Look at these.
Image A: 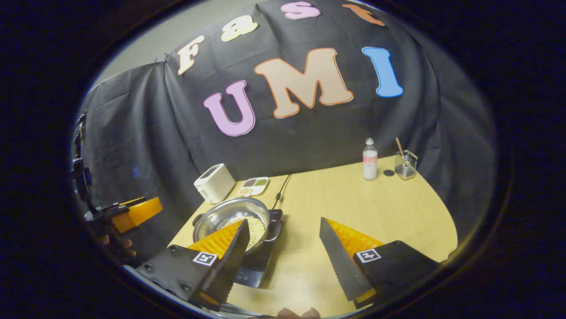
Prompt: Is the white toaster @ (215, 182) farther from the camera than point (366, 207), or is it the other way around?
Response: white toaster @ (215, 182)

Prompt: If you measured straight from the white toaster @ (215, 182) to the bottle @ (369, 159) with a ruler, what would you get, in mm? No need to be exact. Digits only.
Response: 710

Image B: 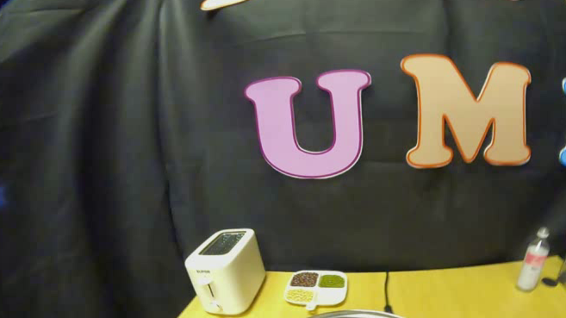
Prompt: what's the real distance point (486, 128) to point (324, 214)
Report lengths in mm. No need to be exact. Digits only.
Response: 485

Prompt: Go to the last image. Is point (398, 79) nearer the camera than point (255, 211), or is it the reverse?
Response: point (398, 79)

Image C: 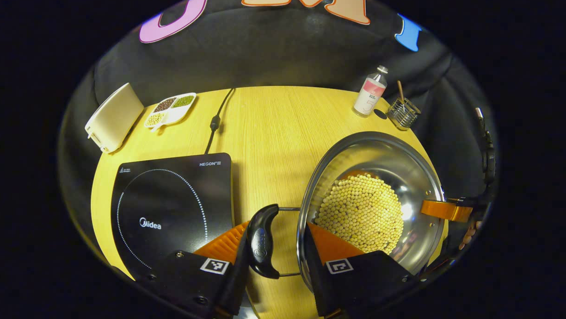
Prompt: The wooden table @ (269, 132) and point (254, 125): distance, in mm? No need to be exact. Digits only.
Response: 42

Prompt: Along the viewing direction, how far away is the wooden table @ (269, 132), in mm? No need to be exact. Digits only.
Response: 299

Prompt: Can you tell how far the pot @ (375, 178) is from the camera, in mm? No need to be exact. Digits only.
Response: 201

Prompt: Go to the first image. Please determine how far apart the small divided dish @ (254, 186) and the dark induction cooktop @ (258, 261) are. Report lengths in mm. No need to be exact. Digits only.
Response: 486

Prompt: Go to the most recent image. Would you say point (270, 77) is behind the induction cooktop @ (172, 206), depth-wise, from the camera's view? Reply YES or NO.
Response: YES.

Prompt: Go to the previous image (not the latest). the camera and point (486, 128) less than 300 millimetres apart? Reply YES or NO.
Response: NO.

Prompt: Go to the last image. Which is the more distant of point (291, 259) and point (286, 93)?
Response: point (286, 93)

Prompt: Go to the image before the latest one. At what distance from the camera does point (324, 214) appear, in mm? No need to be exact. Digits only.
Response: 691

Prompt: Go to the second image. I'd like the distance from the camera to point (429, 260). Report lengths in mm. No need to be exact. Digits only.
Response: 624

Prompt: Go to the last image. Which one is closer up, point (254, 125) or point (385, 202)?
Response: point (385, 202)

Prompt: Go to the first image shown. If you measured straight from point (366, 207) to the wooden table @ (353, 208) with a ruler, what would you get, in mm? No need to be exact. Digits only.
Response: 44

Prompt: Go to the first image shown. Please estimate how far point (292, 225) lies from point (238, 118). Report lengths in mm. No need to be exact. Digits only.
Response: 576

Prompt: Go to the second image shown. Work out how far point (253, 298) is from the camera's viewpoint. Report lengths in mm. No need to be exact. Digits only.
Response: 581

